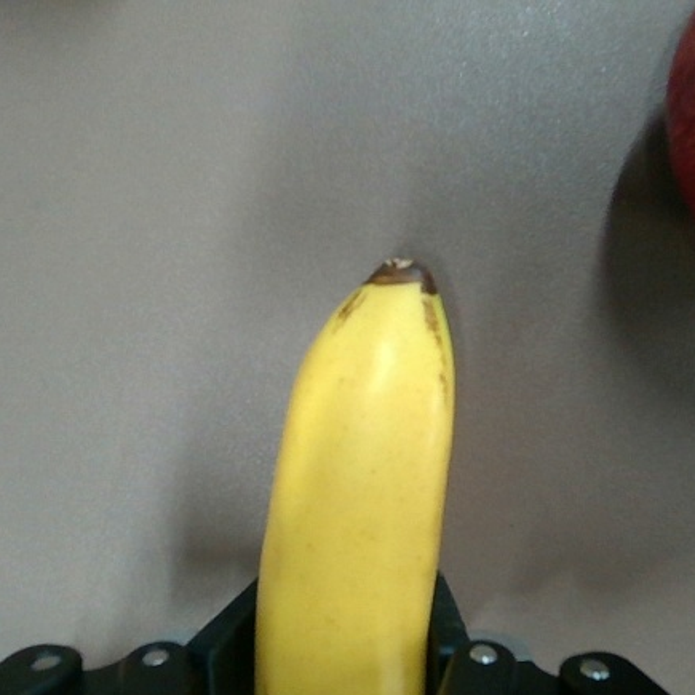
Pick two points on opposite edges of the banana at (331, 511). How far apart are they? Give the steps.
Physical size ≈ 3.6 cm
Edge pixels: (271, 505), (440, 524)
Size in the image = √((440 - 271)² + (524 - 505)²) = 170 px
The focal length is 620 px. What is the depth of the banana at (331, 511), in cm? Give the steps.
Distance from the camera = focal length × physical size / size in the image = 620 × 3.6 / 170 = 13.1 cm
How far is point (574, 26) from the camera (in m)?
0.146
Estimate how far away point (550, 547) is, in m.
0.154
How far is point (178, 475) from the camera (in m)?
0.161
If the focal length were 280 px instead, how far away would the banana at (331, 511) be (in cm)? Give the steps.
Distance from the camera = focal length × physical size / size in the image = 280 × 3.6 / 170 = 5.9 cm
